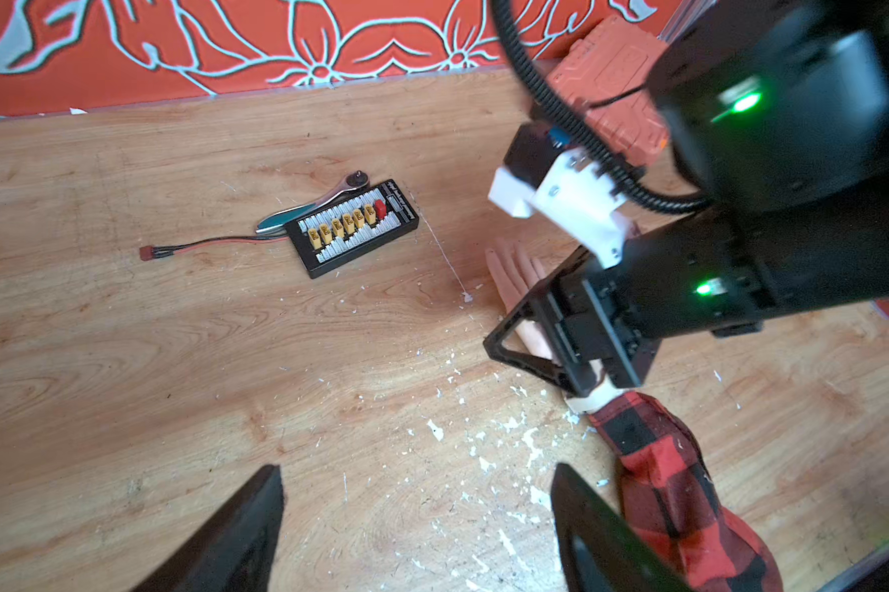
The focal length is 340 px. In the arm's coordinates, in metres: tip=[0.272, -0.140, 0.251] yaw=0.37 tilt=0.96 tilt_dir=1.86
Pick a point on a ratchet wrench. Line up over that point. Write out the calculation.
Ratchet wrench: pixel (316, 206)
Spot straight below the gripper: (384, 479)
Gap right in the image ~ -0.093 m
Gap up in the image ~ 0.276 m
Image right, in the arm's axes = (cos(yaw), sin(yaw)) = (cos(0.37), sin(0.37)) = (0.932, 0.362)
Image up, in the arm's axes = (-sin(yaw), cos(yaw)) = (-0.362, 0.932)
Move = gap right * image right + gap up * image up = -0.093 * (0.932, 0.362) + 0.276 * (-0.362, 0.932) = (-0.187, 0.224) m
Goal = tip + move = (0.272, -0.140) + (-0.187, 0.224) = (0.085, 0.084) m
Distance to move = sqrt((-0.187)**2 + 0.224**2) = 0.292 m
Lined up already (within 0.02 m)? 0.292 >= 0.02, so no
